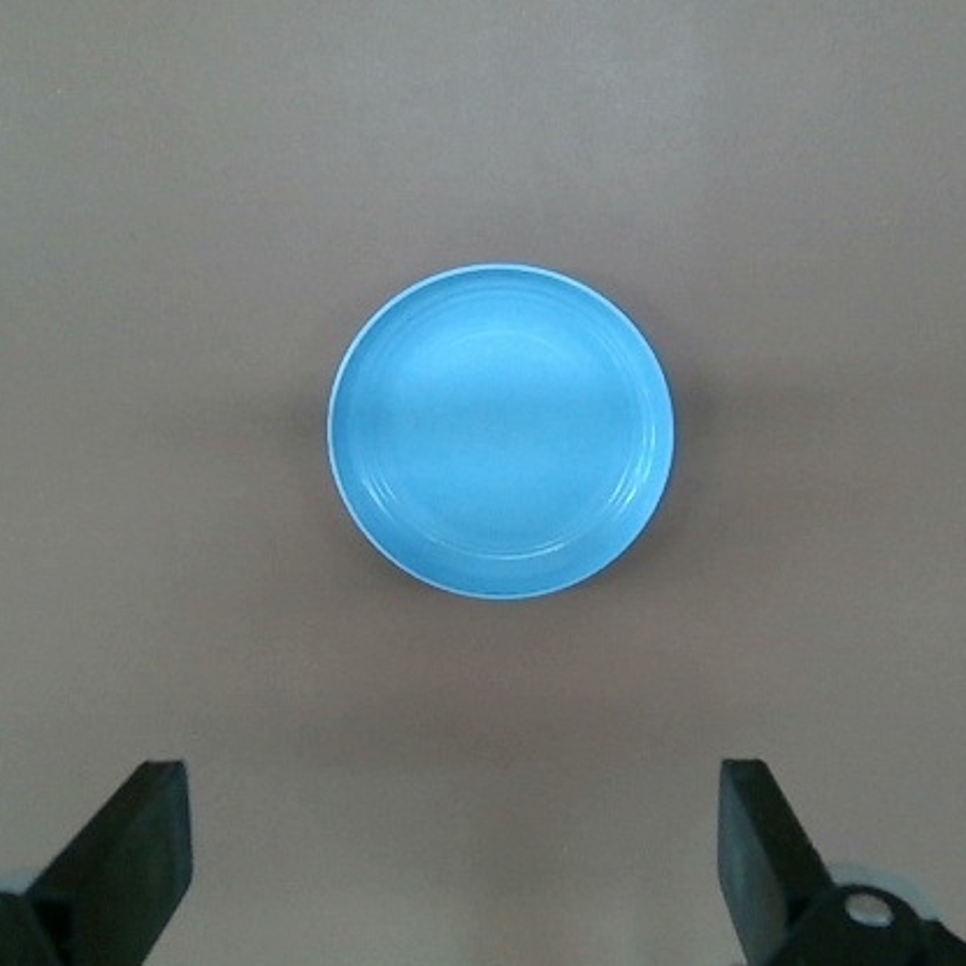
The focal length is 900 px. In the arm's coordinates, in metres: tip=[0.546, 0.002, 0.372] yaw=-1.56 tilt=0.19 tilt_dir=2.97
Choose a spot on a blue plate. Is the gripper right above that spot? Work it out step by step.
Blue plate: pixel (498, 430)
Where the gripper would land: (515, 374)
Error right in the image ≈ -0.011 m
Error up in the image ≈ -0.033 m
Image right, in the arm's axes = (cos(yaw), sin(yaw)) = (cos(-1.56), sin(-1.56)) = (0.011, -1.000)
Image up, in the arm's axes = (-sin(yaw), cos(yaw)) = (1.000, 0.011)
Move = error right · image right + error up · image up = -0.011 · (0.011, -1.000) + (-0.033) · (1.000, 0.011) = (-0.033, 0.011) m
Target = tip + move = (0.546, 0.002) + (-0.033, 0.011) = (0.513, 0.013) m
Length of the move = √((-0.033)² + 0.011²) = 0.035 m
Lined up (within 0.02 m)? 0.035 ≥ 0.02, so no
